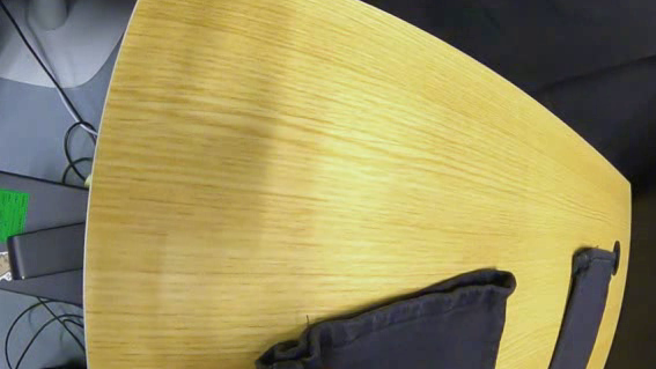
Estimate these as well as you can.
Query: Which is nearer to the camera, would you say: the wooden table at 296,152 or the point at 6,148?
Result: wooden table at 296,152
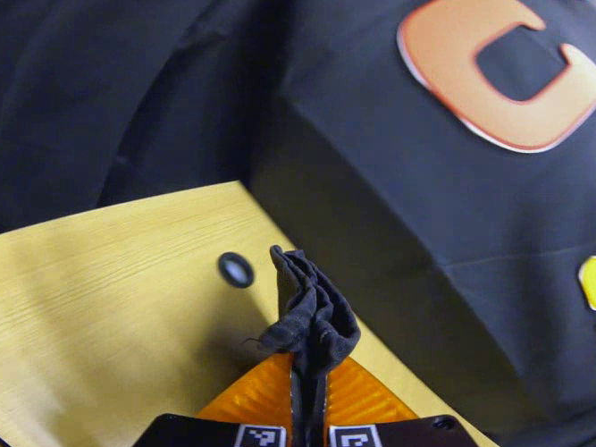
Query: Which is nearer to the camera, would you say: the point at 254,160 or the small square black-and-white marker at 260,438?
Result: small square black-and-white marker at 260,438
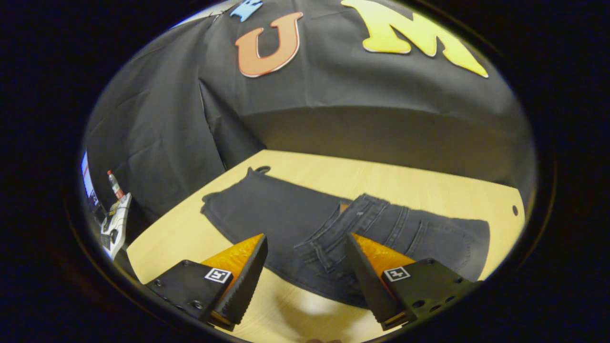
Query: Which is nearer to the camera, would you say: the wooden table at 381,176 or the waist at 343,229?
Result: waist
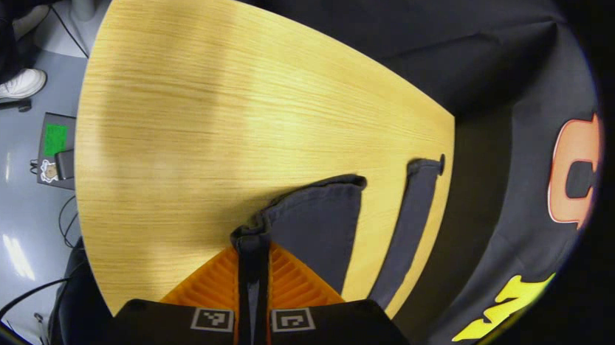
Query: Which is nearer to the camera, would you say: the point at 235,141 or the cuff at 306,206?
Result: point at 235,141
